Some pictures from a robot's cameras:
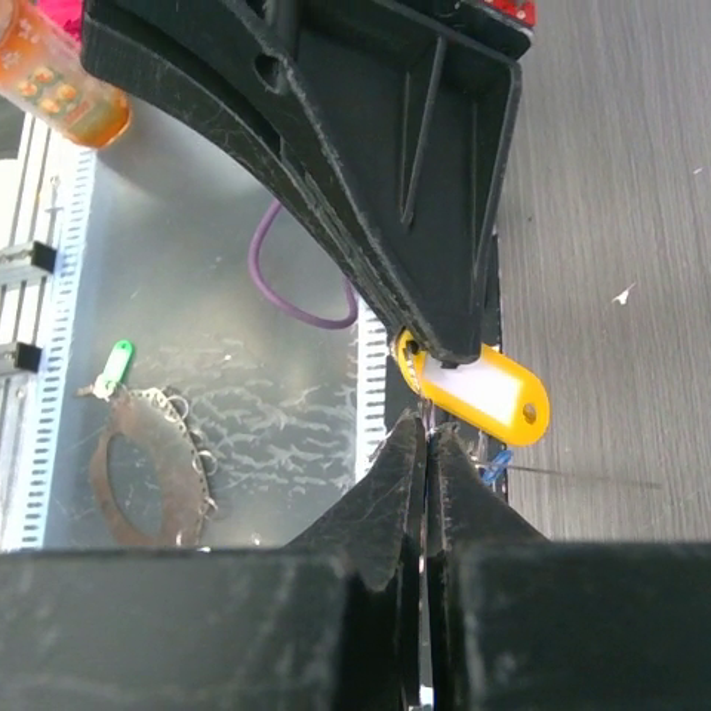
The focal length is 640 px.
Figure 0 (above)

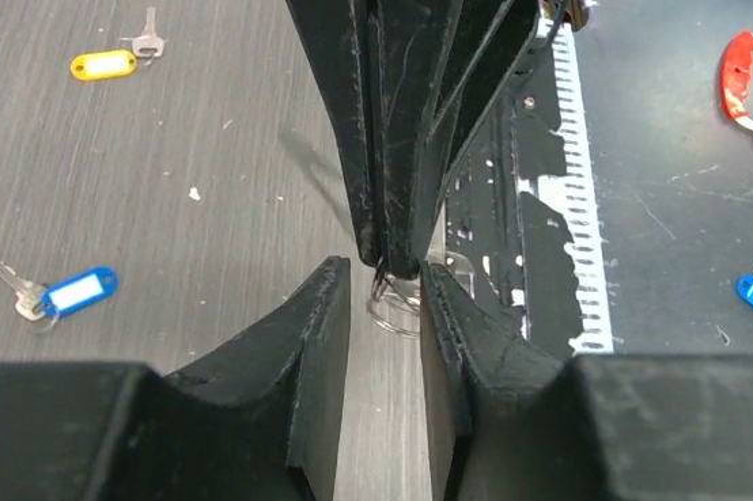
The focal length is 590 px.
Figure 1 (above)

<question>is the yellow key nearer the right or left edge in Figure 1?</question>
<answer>left</answer>
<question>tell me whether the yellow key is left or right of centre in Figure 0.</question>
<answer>right</answer>
